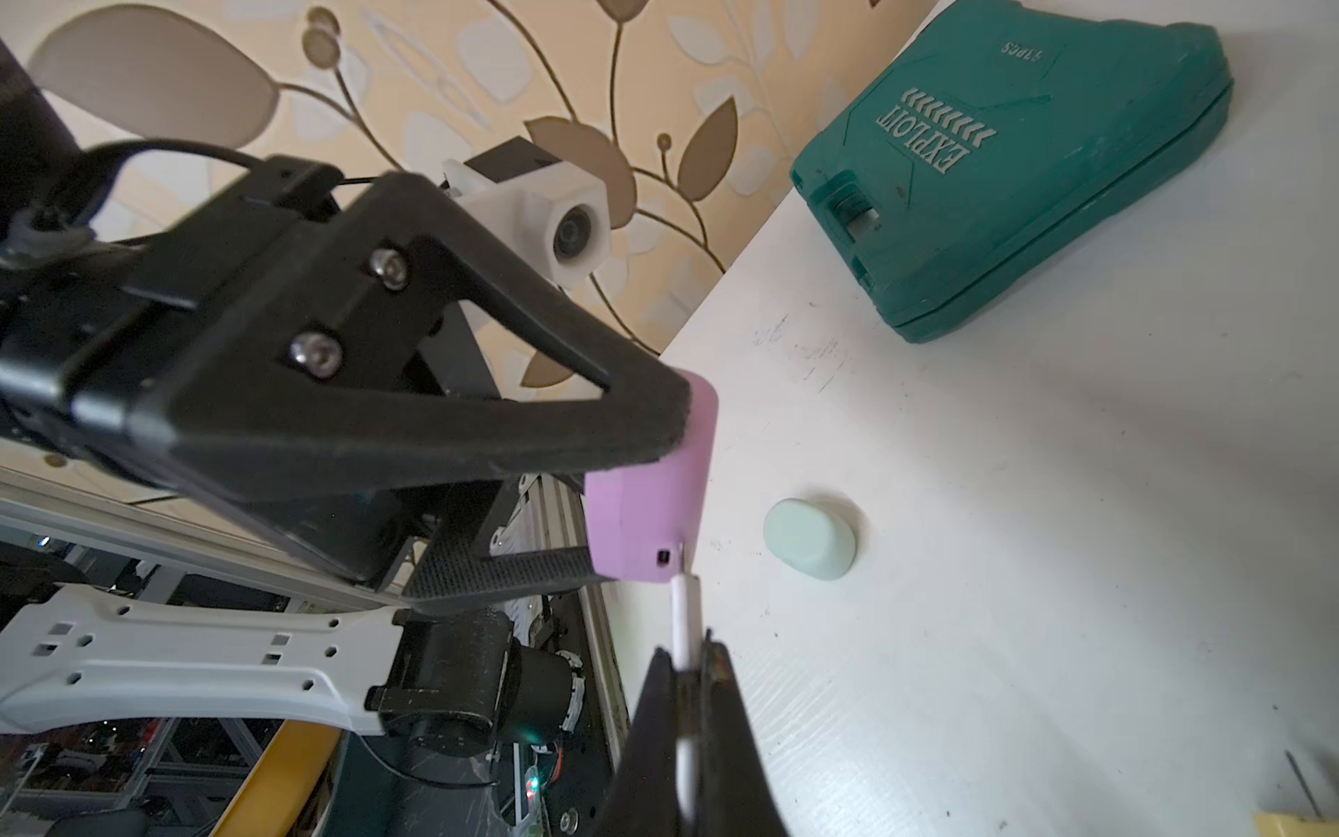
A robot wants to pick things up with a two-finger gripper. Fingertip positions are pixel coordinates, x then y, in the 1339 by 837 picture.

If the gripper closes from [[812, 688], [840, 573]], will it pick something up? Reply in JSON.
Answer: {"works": false, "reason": "finger_hits_object"}

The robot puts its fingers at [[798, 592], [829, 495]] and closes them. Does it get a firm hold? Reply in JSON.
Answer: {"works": true}

